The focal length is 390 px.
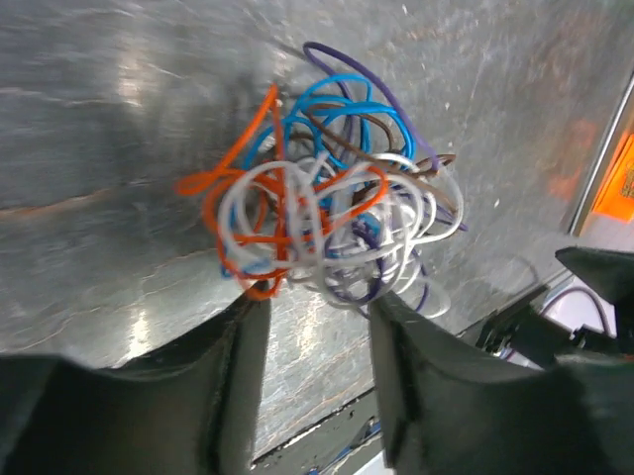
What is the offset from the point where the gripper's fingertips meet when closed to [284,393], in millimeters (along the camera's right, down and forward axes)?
(-20, 70, 75)

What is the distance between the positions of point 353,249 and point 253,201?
0.148ft

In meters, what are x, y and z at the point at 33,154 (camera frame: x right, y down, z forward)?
(-0.071, -0.021, 0.095)

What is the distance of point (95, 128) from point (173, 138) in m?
0.021

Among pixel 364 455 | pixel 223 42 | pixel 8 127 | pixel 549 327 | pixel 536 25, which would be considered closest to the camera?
pixel 8 127

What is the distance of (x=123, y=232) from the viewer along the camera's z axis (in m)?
0.119

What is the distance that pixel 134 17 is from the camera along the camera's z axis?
0.314 ft

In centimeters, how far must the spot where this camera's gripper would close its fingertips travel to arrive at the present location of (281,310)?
4.5

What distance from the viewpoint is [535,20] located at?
223 mm

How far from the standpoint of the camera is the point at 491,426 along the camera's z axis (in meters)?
0.043

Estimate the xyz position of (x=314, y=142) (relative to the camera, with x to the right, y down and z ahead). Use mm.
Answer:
(-3, -36, 144)

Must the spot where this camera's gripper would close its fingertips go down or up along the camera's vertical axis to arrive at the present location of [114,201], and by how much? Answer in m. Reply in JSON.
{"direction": "up", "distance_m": 0.030}

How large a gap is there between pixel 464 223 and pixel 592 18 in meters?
0.170

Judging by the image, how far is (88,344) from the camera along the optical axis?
12.8 cm

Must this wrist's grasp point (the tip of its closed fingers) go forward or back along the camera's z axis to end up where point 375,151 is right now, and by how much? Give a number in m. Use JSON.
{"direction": "forward", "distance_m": 0.030}

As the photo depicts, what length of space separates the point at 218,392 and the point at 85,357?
0.292 feet

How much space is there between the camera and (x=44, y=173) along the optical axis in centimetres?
9.8

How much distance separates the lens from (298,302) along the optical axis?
19.4cm

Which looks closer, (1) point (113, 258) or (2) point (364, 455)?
(1) point (113, 258)

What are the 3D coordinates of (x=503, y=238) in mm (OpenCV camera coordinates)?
(168, 1, 360)

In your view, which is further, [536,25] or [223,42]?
[536,25]

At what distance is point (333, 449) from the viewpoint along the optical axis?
12.12 inches

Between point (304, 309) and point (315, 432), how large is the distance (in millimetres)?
129

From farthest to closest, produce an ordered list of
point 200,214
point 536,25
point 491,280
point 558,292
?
point 558,292 > point 491,280 > point 536,25 > point 200,214

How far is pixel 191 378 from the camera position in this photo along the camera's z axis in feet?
0.198

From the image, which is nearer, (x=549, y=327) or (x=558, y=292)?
(x=549, y=327)

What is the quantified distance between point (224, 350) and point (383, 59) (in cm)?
13.1
